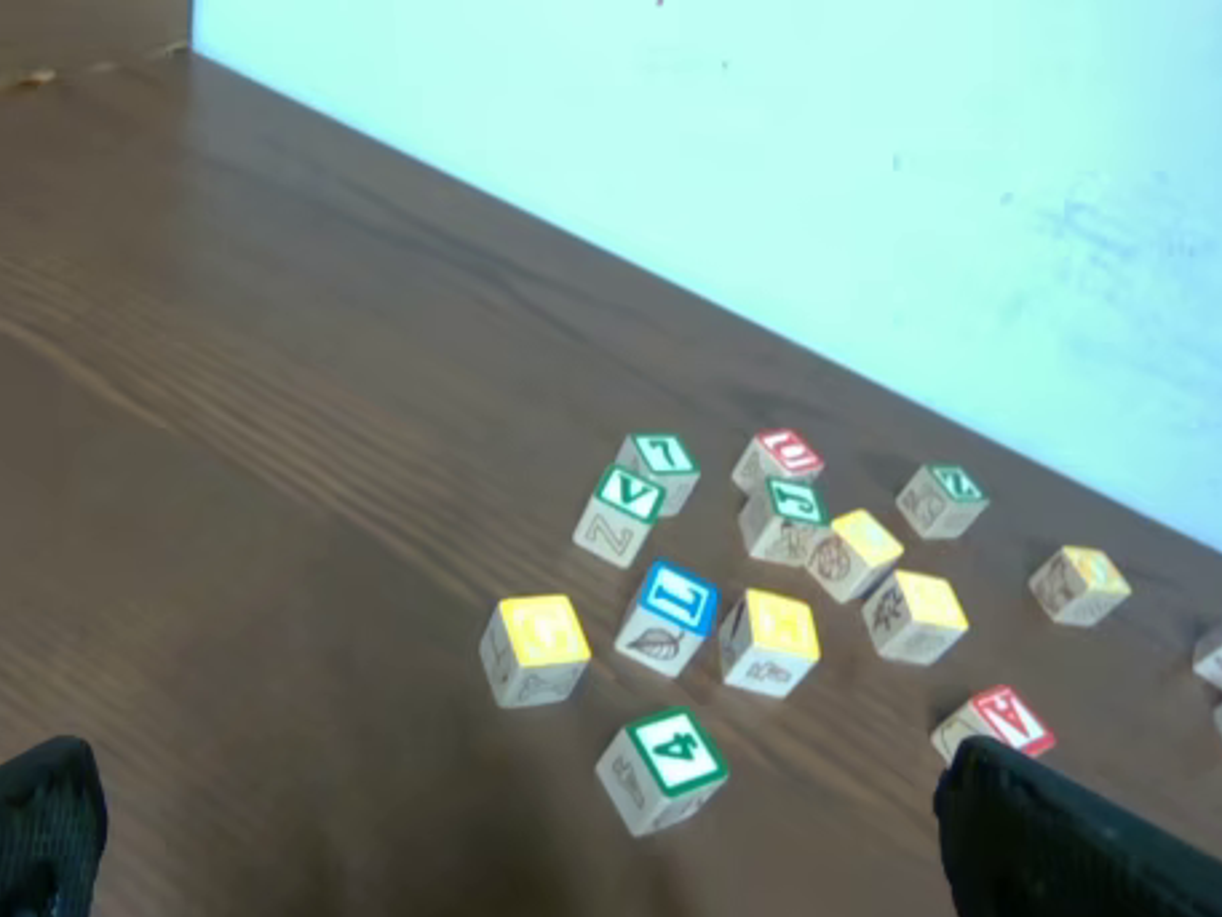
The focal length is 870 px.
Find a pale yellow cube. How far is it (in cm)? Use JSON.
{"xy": [915, 616], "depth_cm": 39.3}
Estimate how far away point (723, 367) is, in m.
0.56
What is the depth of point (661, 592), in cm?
35.8
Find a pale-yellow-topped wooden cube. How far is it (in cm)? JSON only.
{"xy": [857, 552], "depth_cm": 41.5}
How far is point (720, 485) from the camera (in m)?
0.47
